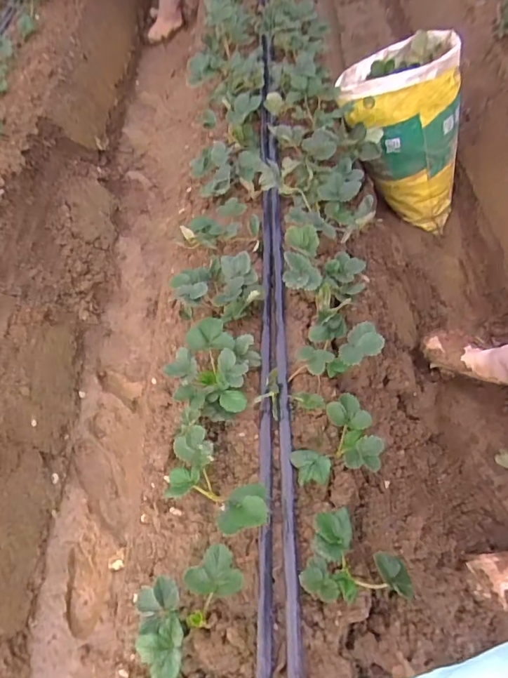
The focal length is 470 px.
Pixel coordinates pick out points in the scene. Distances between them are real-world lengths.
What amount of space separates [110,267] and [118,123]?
821mm

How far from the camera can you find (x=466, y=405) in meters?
1.208

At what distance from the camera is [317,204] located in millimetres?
1118

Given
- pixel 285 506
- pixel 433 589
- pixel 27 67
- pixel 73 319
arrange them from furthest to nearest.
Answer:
pixel 27 67, pixel 73 319, pixel 433 589, pixel 285 506

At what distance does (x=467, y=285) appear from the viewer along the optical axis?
1.434 meters

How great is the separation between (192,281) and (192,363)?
200mm

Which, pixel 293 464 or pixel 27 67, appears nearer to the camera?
pixel 293 464

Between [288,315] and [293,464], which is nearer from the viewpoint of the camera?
[293,464]

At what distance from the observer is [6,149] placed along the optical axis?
1.392 meters

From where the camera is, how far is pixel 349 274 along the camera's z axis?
38.68 inches

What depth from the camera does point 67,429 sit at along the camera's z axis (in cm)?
122.7

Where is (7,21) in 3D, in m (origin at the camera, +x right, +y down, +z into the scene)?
(-0.958, -1.234, 1.841)

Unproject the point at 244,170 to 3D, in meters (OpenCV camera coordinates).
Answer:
(-0.024, -0.421, 1.181)

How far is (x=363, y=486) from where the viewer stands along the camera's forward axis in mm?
864

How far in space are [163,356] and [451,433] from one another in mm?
718

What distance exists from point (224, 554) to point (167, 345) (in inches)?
17.97

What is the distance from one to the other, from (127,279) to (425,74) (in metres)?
1.034

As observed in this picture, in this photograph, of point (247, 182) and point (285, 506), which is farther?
point (247, 182)

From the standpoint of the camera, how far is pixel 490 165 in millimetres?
1456

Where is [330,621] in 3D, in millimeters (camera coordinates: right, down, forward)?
(110, 406, 682)

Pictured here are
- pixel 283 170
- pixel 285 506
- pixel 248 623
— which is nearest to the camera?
pixel 248 623

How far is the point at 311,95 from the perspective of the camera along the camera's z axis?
1.321 meters

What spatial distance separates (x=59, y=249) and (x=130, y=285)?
237mm
